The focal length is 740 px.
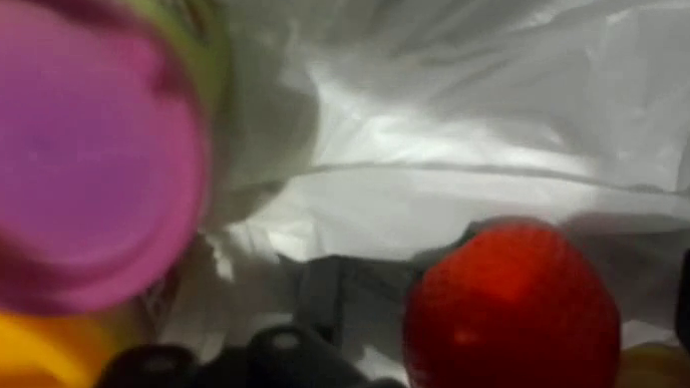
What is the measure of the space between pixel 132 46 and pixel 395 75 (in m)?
0.06

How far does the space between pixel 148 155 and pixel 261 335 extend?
0.04 m

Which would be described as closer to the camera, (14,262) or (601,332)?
(14,262)

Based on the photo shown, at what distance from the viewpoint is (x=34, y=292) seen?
0.11 metres

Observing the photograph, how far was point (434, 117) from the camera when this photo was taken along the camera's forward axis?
0.15 metres

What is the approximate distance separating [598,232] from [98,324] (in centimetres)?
10.2

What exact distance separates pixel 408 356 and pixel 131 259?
5.9 cm

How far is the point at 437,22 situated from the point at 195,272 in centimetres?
7.6

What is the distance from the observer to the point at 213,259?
166mm

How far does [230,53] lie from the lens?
5.50 inches

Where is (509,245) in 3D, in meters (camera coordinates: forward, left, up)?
(0.140, -0.032, -0.010)

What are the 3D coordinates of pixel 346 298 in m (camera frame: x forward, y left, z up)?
(0.167, 0.000, -0.024)

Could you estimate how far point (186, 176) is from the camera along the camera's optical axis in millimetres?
103

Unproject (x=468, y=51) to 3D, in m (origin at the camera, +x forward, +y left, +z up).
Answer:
(0.141, -0.024, 0.028)

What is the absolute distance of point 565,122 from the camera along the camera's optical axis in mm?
147

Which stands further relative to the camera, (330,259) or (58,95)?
(330,259)

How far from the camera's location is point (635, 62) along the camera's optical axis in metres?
0.14

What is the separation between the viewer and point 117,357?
0.374 feet

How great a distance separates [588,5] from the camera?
0.14 metres

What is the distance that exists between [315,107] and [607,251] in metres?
0.07
